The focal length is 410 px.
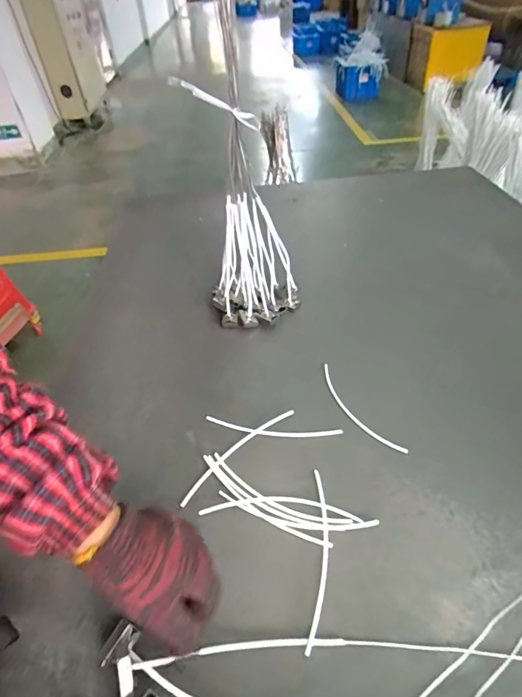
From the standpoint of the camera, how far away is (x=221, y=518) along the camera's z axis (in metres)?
0.464

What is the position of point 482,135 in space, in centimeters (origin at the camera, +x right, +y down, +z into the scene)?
(106.8, -102.6, 196.3)

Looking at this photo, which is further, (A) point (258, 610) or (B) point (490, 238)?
(B) point (490, 238)

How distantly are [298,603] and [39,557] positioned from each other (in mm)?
288

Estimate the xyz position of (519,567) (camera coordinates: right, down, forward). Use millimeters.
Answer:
(264, 224, 415)

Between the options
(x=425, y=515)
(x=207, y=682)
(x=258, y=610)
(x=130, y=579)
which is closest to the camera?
(x=130, y=579)

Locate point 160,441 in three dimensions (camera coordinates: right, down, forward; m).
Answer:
(-0.138, 0.129, 0.562)

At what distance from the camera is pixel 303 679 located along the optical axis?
14.19 inches

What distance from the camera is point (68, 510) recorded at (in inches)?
12.20

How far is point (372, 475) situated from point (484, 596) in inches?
6.14

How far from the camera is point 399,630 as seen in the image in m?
0.384

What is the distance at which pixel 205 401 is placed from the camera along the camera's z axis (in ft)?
1.974

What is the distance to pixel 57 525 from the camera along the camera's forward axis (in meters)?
0.307

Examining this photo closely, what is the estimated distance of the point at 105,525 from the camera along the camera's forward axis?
31.6cm

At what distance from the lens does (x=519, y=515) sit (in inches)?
18.08

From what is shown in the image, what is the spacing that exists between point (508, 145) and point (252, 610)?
1770mm

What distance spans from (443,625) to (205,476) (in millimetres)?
290

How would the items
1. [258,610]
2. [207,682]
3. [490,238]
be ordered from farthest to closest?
[490,238] → [258,610] → [207,682]

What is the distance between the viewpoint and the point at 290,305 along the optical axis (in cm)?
75.3

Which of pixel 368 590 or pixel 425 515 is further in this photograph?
pixel 425 515

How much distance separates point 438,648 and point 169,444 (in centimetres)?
37.0

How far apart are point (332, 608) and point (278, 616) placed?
53mm

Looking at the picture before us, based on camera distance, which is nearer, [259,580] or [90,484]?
[90,484]
